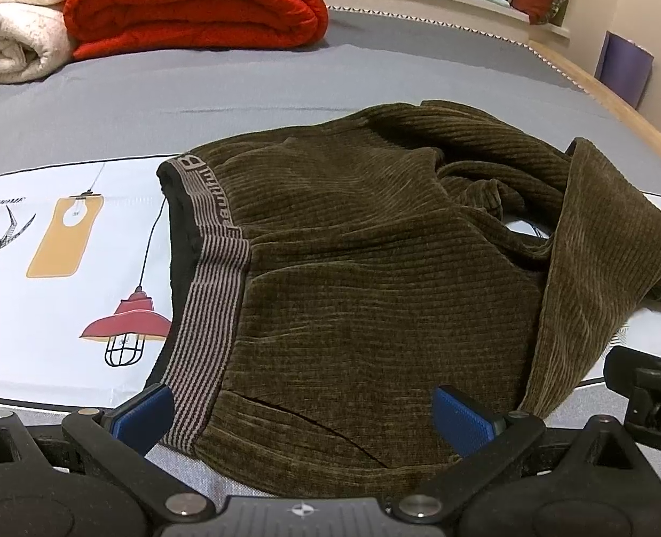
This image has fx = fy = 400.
**Tell me if the spot at (186, 180) is beyond 810mm from the camera. Reply YES or NO.**
NO

**depth of the spot at (165, 334)
Answer in millimeters.**
273

**what depth is the spot at (94, 174) at
Answer in millimeters.**
412

**What is the Euclidean distance between the spot at (289, 436) and the spot at (457, 5), in millimeters?**
1527

**How far is the spot at (289, 436) from where the picture was taken, in millimeters?**
222

**Pick the farther one: the spot at (544, 404) or the spot at (431, 267).**
spot at (431, 267)

